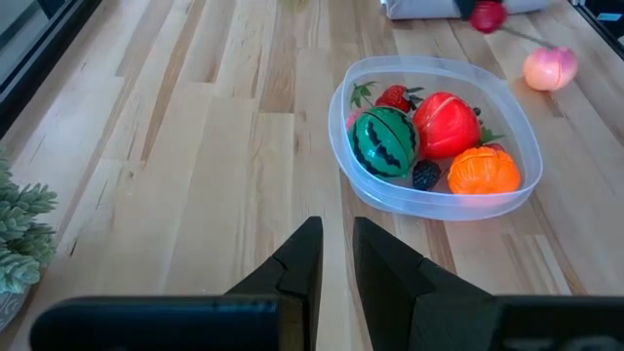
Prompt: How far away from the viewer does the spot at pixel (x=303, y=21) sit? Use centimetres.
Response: 43.6 centimetres

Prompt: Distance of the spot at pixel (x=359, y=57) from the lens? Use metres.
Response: 0.398 metres

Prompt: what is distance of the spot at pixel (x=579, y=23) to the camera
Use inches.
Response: 18.5 inches

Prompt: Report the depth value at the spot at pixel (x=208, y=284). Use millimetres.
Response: 232 millimetres

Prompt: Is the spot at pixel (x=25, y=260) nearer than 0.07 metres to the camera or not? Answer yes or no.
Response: no

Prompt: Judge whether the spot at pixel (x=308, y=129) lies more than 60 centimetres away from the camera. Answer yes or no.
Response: no

